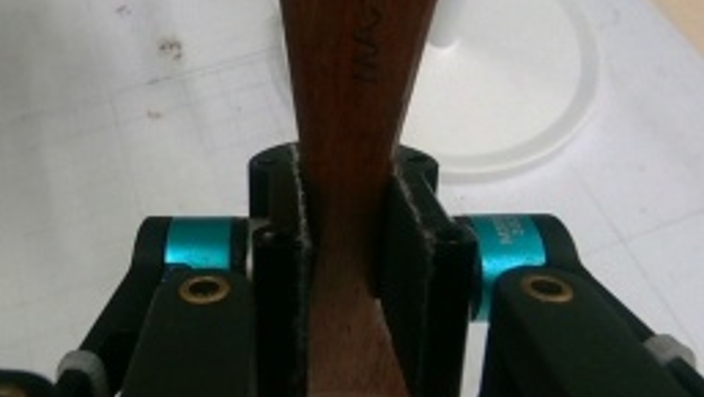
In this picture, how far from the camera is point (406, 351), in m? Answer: About 0.087 m.
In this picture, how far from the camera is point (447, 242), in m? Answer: About 0.078 m.
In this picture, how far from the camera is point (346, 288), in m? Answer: About 0.103 m.
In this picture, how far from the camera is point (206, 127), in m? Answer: About 0.362 m.
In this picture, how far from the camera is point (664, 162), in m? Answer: About 0.382 m.
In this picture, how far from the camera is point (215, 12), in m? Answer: About 0.406 m.
